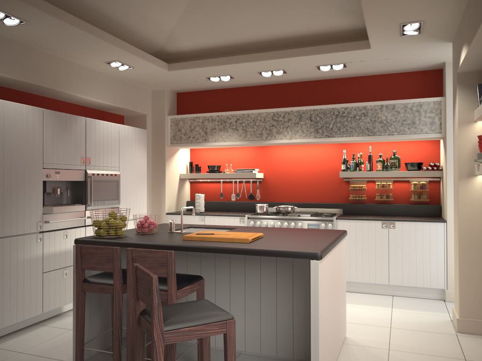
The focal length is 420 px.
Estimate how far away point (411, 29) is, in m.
4.058
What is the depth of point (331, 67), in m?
5.370
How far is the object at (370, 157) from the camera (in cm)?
611.1
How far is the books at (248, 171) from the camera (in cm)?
682.2
